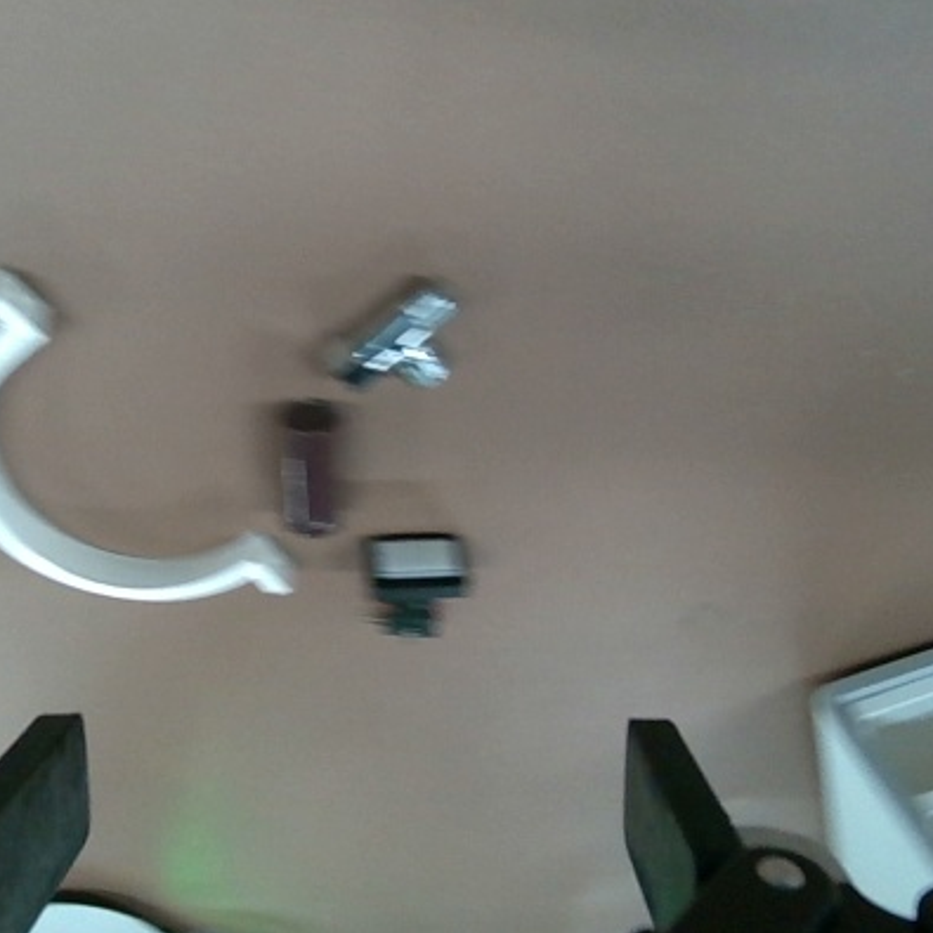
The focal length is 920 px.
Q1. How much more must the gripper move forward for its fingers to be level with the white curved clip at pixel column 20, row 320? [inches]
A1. 8.6 inches from the fingertips.

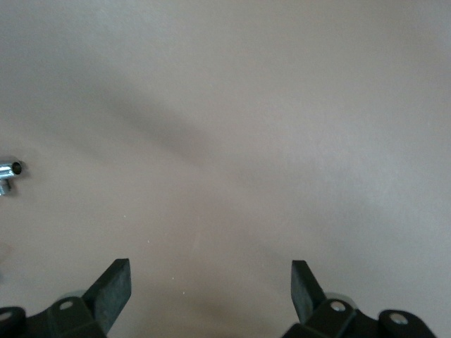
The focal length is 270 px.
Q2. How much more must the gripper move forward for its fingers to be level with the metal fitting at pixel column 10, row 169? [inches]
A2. 5.3 inches from the fingertips.

